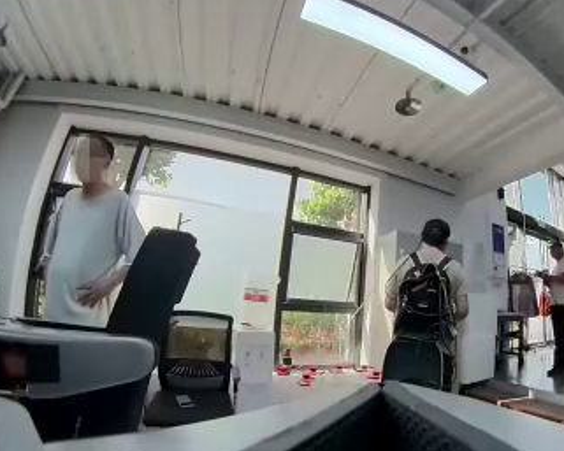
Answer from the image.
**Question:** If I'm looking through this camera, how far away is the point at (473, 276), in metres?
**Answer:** Roughly 2.68 meters

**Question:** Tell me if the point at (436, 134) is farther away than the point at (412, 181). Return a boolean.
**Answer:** False

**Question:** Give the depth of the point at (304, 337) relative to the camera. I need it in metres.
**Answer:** Roughly 2.70 meters

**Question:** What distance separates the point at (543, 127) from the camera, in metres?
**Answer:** Roughly 1.69 meters

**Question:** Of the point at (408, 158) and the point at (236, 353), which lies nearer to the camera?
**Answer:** The point at (236, 353)

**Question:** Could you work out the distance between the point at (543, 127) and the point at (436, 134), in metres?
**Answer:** Roughly 1.13 meters

